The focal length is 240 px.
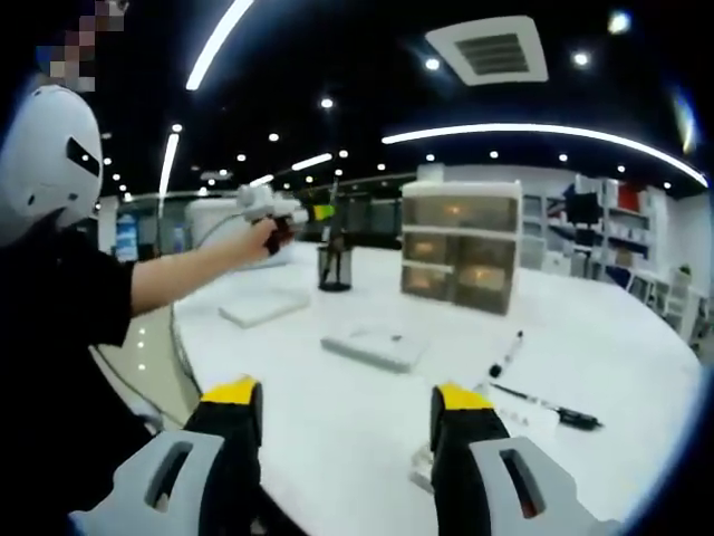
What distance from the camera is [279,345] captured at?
11.12 inches

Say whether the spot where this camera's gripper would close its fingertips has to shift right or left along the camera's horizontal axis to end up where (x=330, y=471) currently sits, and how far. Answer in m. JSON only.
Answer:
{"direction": "left", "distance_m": 0.024}

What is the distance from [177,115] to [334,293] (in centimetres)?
404.6

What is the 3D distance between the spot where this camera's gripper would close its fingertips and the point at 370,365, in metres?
0.122

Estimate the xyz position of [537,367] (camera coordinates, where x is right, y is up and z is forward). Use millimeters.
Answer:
(218, -107, 197)

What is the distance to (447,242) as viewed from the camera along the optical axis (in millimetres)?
397

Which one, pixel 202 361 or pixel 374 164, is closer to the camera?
pixel 202 361

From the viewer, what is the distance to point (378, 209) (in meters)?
5.373

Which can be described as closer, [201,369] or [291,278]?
[201,369]

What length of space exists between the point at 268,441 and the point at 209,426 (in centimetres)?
9.7

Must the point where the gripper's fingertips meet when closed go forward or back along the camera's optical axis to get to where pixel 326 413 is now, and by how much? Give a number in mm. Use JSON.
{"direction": "forward", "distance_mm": 43}

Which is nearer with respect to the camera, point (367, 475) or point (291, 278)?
point (367, 475)

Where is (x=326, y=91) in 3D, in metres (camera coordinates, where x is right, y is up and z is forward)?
(-0.330, 2.568, 2.531)

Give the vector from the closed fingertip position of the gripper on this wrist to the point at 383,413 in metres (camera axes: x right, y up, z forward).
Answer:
(0.016, -0.057, 0.042)

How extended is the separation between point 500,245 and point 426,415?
0.979ft

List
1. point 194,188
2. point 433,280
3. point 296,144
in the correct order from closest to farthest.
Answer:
point 433,280, point 296,144, point 194,188

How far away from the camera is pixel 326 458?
125mm

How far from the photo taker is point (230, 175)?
510.4 centimetres

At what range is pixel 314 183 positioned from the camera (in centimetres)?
538.2

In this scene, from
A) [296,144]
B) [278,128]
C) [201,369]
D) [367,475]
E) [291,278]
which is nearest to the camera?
[367,475]

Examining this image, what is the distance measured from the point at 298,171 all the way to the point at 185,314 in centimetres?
561.2

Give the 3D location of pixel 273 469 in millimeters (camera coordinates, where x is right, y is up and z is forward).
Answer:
(-49, -125, 110)

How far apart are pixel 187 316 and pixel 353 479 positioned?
0.384 meters

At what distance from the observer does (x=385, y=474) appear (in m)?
0.110

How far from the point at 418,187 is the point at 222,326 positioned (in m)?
0.424

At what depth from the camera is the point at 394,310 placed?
1.344ft

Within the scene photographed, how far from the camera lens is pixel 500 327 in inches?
12.41
